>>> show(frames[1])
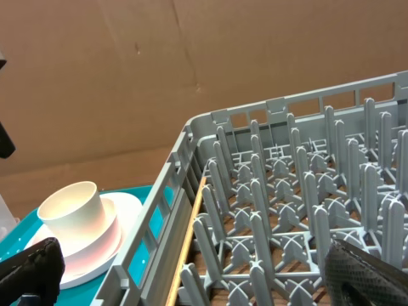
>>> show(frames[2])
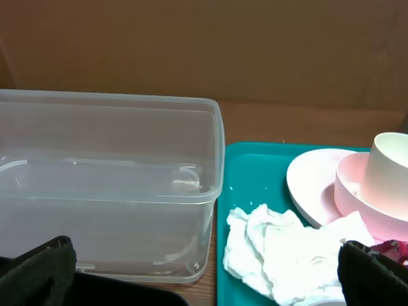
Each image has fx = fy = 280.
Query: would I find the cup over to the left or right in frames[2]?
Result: right
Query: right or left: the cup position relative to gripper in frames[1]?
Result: left
